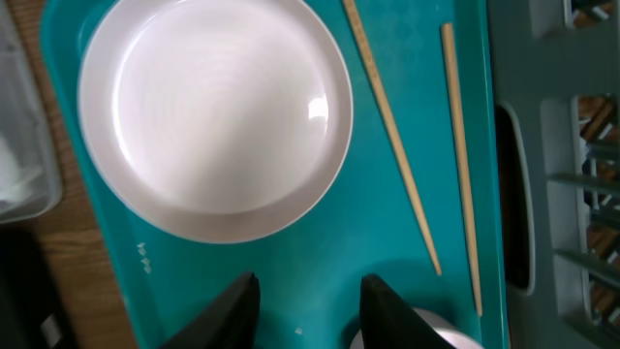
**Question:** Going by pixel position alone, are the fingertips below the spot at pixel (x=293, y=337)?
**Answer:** no

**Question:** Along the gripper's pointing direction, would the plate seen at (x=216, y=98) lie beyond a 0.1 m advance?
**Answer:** yes

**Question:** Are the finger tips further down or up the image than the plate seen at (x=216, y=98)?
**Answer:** down

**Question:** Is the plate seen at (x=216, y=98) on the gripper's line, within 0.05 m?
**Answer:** no

